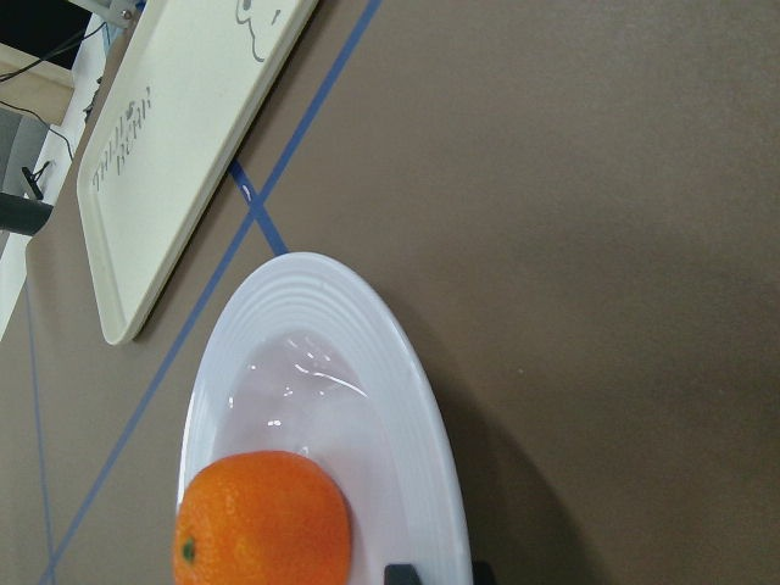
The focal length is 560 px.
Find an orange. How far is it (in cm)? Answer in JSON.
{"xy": [261, 518], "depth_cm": 19.2}
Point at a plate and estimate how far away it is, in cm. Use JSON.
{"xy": [310, 371], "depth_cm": 23.1}
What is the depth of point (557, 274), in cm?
19.4
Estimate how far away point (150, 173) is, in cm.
47.1
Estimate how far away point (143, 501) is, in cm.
39.1
